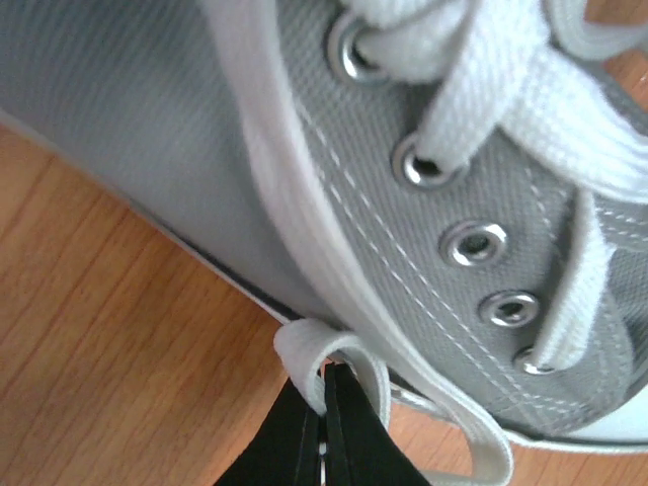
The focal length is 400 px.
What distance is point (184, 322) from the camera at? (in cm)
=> Approximately 10.2 cm
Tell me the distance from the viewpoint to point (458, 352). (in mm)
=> Approximately 71 mm
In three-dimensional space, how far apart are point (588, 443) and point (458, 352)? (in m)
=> Approximately 0.065 m
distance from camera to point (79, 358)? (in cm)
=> Approximately 9.8 cm
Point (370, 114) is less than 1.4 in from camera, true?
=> No
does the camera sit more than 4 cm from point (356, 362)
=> Yes
